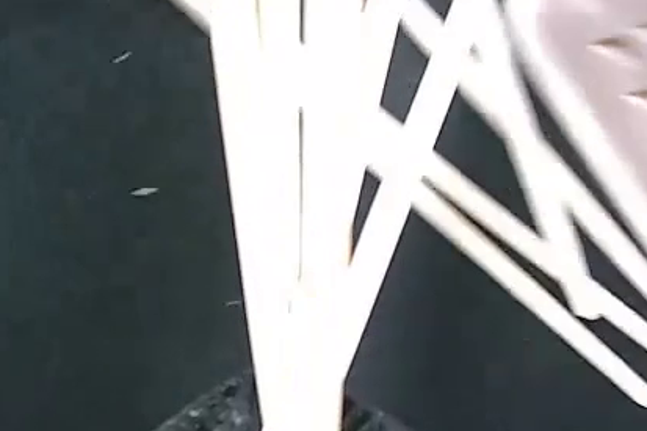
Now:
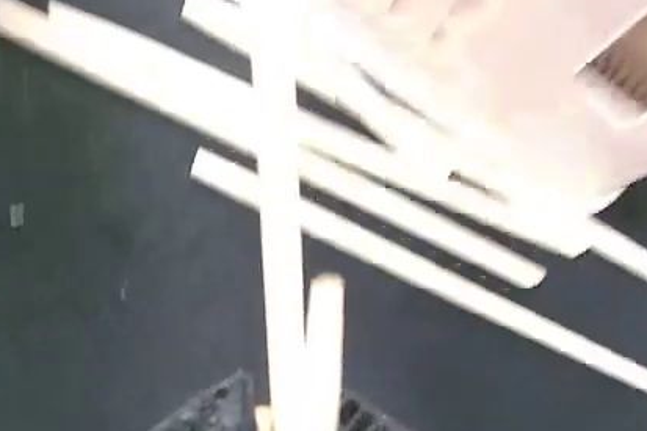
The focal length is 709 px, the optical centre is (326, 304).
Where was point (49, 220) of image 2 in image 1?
[170, 214]
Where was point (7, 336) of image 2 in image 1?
[94, 327]
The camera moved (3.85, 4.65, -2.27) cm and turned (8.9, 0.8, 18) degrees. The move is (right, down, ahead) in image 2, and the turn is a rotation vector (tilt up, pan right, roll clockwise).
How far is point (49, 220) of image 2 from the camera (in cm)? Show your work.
Match in image 1: (170, 214)
Lens distortion: small
Without the rotation = (170, 214) rotated by (-8.9, -0.8, -18) degrees = (157, 377)
Shift in y = 377 − 220 = 157 px
Pixels from centre = 377 − 304 = 73 px
Depth = (focal length × move down − pixels from centre × move ahead) ÷ shift = (709 × 4.65 − 73 × (-2.27)) ÷ 157 = (3296.85 − (-165.71)) ÷ 157 = 3462.56 ÷ 157 = 22.1 cm
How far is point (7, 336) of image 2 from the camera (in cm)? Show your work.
Match in image 1: (94, 327)
Lens distortion: small
Without the rotation = (94, 327) rotated by (-8.9, -0.8, -18) degrees = (114, 512)
Shift in y = 512 − 336 = 176 px
Pixels from centre = 512 − 304 = 208 px
Depth = (focal length × move down − pixels from centre × move ahead) ÷ shift = (709 × 4.65 − 208 × (-2.27)) ÷ 176 = (3296.85 − (-472.16)) ÷ 176 = 3769.01 ÷ 176 = 21.4 cm
